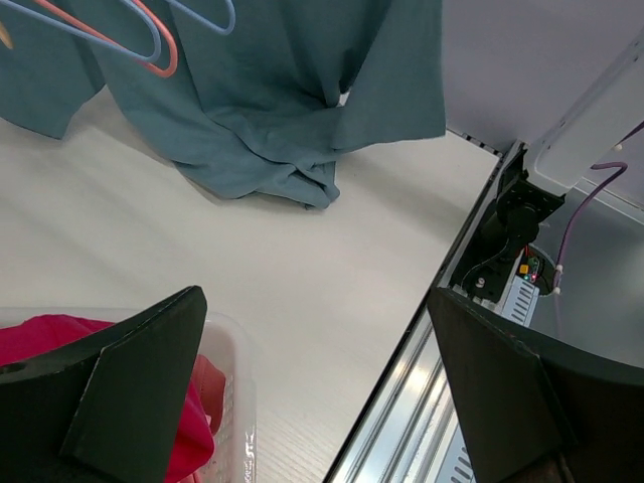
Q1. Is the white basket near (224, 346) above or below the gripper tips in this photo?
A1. below

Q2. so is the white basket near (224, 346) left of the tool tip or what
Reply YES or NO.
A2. YES

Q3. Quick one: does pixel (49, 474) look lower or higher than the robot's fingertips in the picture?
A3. lower

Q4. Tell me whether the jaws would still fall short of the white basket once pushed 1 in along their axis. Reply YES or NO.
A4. YES

